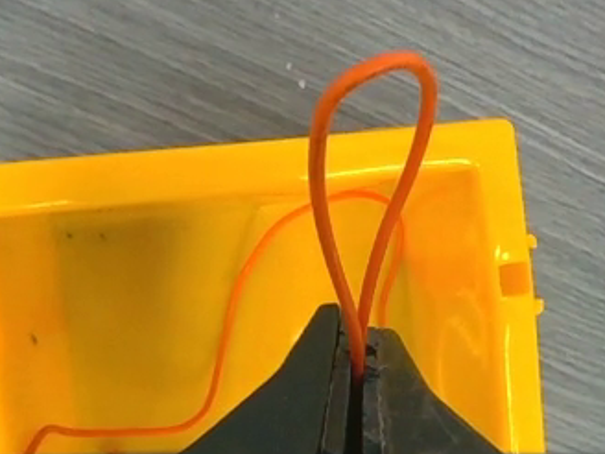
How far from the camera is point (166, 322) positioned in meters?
0.233

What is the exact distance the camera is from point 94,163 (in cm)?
15.8

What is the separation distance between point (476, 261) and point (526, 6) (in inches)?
4.61

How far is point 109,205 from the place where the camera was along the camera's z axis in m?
0.159

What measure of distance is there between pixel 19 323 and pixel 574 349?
16.8 centimetres

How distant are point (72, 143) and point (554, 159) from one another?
0.482 ft

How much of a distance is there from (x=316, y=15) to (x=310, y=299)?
8.6 cm

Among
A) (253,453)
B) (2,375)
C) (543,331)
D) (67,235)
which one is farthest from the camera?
(543,331)

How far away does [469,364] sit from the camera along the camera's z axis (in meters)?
0.181

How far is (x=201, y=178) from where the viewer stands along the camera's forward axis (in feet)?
0.528

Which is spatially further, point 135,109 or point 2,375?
point 135,109

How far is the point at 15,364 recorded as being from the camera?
0.544ft

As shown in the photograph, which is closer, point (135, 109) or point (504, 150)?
point (504, 150)

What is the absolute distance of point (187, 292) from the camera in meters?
0.234

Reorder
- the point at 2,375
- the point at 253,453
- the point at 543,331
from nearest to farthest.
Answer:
1. the point at 253,453
2. the point at 2,375
3. the point at 543,331

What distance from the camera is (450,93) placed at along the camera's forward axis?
247 millimetres

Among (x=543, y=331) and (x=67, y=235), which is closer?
(x=67, y=235)

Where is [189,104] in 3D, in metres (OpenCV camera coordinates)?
(-0.032, -0.036, 0.238)

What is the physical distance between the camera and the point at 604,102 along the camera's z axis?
25.4 centimetres

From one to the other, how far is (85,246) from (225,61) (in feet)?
0.219

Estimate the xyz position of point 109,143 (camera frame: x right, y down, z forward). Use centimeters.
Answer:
(-5.4, -2.4, 23.5)

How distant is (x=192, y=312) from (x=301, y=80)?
0.250 feet

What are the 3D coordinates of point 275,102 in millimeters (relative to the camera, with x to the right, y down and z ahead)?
(-7, -37, 241)
